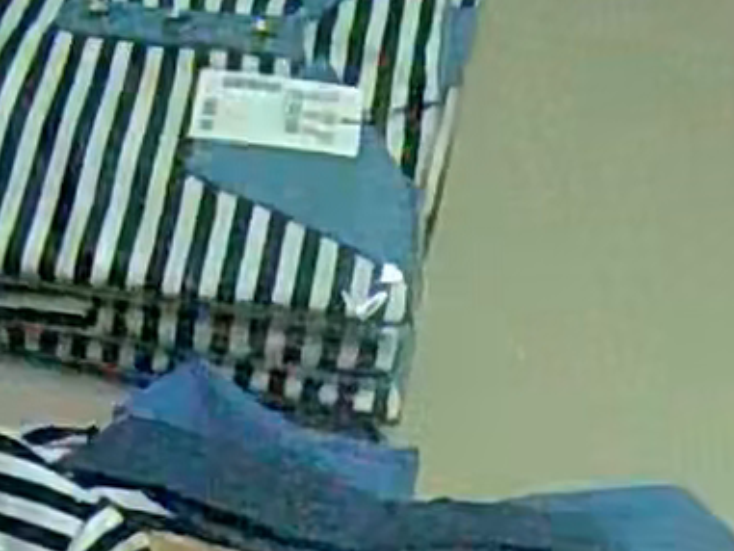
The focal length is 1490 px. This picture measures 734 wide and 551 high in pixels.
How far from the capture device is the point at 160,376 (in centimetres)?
57.4

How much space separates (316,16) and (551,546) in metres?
0.240

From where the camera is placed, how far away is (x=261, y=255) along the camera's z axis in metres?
0.563

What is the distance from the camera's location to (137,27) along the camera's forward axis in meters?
0.603

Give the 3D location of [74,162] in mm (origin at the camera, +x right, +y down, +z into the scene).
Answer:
(-114, -44, 570)

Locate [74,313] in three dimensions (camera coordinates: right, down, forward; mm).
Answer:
(-112, 14, 563)

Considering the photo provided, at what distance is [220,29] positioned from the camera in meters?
0.607

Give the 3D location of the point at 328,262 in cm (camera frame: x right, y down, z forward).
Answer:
(-1.5, -0.5, 55.7)

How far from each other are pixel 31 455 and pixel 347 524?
0.116 metres

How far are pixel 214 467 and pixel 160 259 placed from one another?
8.0 cm

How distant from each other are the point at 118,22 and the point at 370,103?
0.109m

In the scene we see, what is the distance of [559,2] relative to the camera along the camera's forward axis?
0.812 metres

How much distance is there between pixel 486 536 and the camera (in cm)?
53.7

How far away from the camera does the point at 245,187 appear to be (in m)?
0.572

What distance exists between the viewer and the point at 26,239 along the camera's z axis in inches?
21.95

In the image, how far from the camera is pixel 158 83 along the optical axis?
588 mm

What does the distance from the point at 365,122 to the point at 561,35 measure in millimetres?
246
